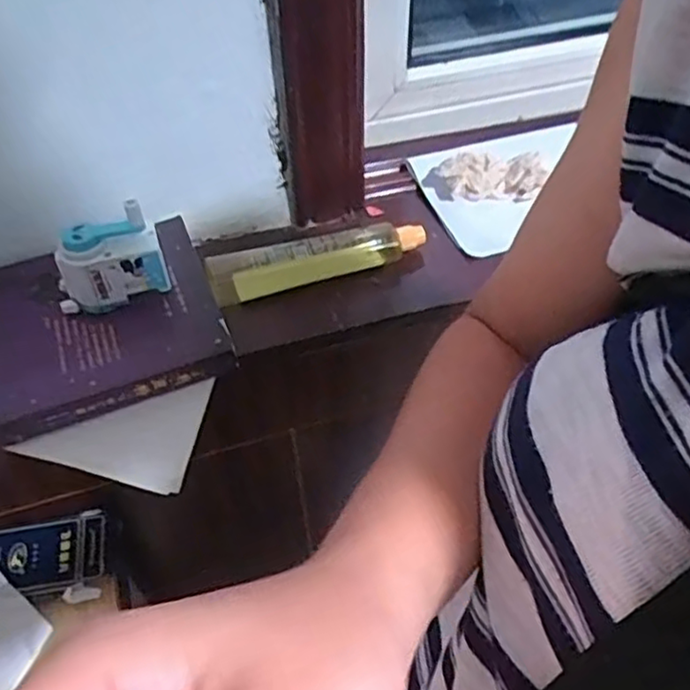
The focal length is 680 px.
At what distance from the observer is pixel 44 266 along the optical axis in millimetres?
597

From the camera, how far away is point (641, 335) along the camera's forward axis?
22.1 centimetres

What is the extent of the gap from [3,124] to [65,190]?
6.00 inches

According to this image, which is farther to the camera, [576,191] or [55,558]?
[55,558]

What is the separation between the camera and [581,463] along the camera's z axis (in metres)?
0.214

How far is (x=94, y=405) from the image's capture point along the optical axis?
519 millimetres

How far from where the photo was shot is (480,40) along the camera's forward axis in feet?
2.537

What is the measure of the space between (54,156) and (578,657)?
0.657m

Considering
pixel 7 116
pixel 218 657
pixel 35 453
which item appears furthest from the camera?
pixel 7 116

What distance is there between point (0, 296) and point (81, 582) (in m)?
0.266

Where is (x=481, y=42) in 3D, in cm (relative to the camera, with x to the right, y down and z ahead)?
(15.5, -34.4, 77.1)

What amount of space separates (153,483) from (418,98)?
0.499 metres

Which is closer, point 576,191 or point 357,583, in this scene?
point 357,583

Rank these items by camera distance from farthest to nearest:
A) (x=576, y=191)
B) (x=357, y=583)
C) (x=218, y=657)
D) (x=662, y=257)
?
(x=576, y=191)
(x=662, y=257)
(x=357, y=583)
(x=218, y=657)

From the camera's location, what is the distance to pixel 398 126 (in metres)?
0.757

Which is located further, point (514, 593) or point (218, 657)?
point (514, 593)

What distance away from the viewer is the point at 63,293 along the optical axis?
1.904 ft

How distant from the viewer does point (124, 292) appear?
55.2cm

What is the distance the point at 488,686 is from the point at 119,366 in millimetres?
360

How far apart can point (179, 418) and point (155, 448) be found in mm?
29

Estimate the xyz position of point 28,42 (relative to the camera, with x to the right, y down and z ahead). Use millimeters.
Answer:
(-212, -203, 454)

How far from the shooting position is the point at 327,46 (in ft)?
1.793

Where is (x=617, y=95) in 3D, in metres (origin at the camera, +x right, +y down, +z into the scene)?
(0.115, -0.105, 0.286)
